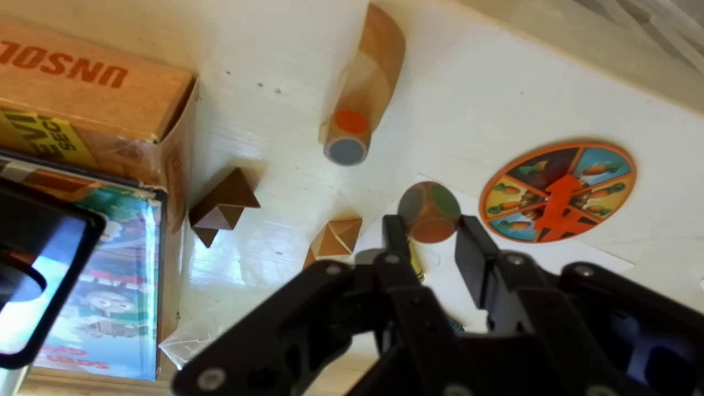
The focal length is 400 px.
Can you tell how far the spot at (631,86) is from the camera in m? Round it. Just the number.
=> 0.20
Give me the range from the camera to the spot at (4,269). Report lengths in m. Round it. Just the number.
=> 0.16
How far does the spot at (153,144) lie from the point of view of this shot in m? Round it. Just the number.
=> 0.16
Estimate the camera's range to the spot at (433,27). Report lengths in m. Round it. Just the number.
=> 0.18
